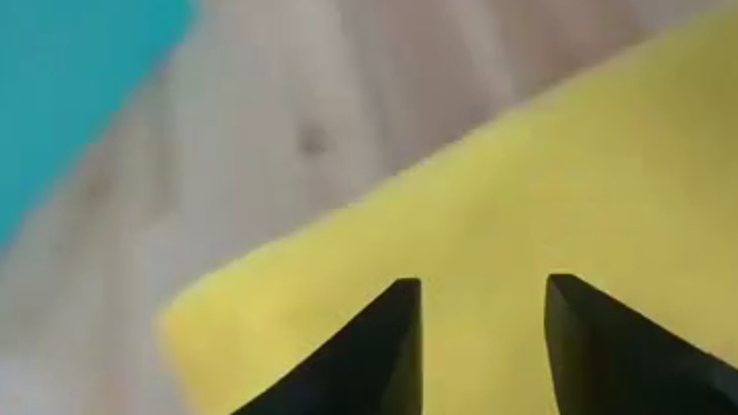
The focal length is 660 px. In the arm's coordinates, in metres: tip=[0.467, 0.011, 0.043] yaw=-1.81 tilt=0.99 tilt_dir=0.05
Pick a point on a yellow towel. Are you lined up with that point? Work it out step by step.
Yellow towel: pixel (710, 180)
Going straight down, the gripper lands at: (542, 374)
Error right in the picture ≈ 0.042 m
Error up in the picture ≈ 0.036 m
Picture right, in the arm's axes = (cos(yaw), sin(yaw)) = (cos(-1.81), sin(-1.81)) = (-0.237, -0.972)
Picture up, in the arm's axes = (-sin(yaw), cos(yaw)) = (0.972, -0.237)
Move = error right × picture right + error up × picture up = 0.042 × (-0.237, -0.972) + 0.036 × (0.972, -0.237) = (0.025, -0.049) m
New position = tip + move = (0.467, 0.011) + (0.025, -0.049) = (0.492, -0.038) m
Length of the move = √(0.025² + (-0.049)²) = 0.055 m
Lined up (within 0.02 m)? 0.055 ≥ 0.02, so no
